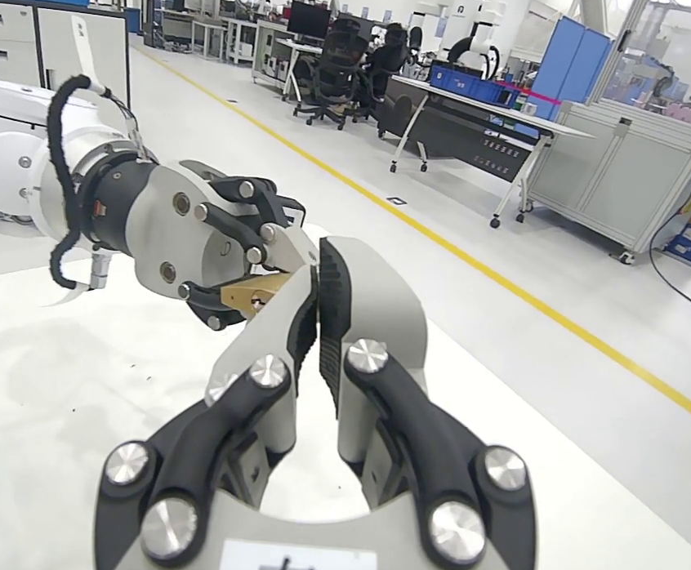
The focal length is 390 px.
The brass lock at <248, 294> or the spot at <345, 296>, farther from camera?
the brass lock at <248, 294>

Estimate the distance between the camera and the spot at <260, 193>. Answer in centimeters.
around 18.3cm

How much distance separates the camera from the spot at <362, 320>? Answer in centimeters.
around 10.2cm

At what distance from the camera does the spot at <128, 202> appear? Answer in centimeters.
around 19.3cm

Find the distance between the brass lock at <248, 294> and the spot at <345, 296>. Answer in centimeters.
around 8.8cm

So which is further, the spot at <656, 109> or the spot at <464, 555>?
the spot at <656, 109>

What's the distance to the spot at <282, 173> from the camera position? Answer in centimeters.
around 280.1cm

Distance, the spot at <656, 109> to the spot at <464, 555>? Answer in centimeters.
around 344.2cm

